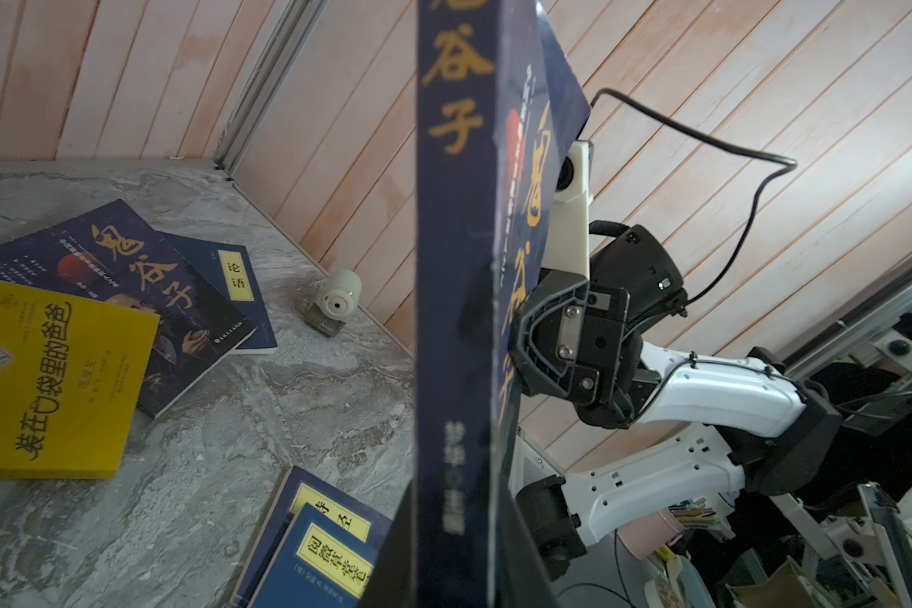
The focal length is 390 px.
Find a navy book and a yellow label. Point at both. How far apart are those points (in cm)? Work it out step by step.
Navy book: pixel (103, 257), depth ≈ 40.2 cm
Yellow label: pixel (336, 513), depth ≈ 40.4 cm
Difference in the image plane ≈ 34.9 cm
Depth difference = 40.4 − 40.2 = 0.2 cm
Total distance = √(difference in the image plane² + depth difference²) = √(34.9² + 0.2²) = 34.9 cm
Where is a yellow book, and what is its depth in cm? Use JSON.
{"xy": [53, 353], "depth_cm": 31.7}
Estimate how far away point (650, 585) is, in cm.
72.2
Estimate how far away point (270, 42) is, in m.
0.66
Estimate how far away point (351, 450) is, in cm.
48.6
